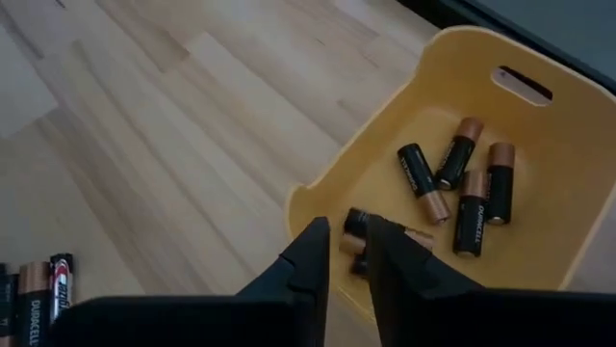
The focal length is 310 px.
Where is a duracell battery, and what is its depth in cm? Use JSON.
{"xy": [448, 176], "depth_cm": 18.1}
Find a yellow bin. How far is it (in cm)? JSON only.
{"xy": [561, 131], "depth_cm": 16.7}
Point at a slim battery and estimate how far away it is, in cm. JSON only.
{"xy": [33, 302], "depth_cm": 16.3}
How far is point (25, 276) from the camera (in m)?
0.169
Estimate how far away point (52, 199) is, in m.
0.199
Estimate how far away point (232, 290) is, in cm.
17.4
